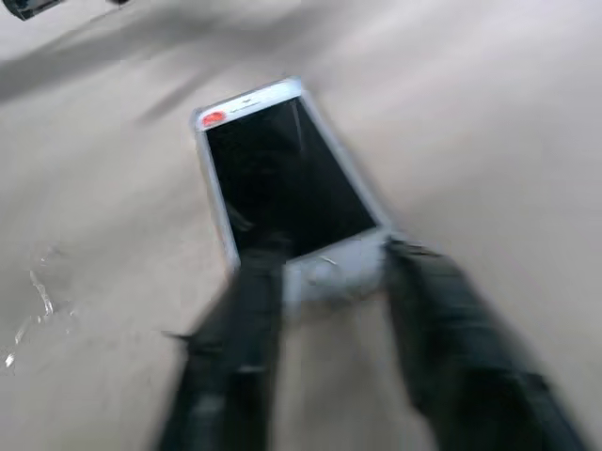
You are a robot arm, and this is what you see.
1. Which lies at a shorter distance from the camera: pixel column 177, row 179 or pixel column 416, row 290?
pixel column 416, row 290
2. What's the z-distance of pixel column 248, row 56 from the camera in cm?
21.1
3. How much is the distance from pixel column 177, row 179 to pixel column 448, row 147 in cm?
11.6
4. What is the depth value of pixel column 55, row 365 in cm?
12.6
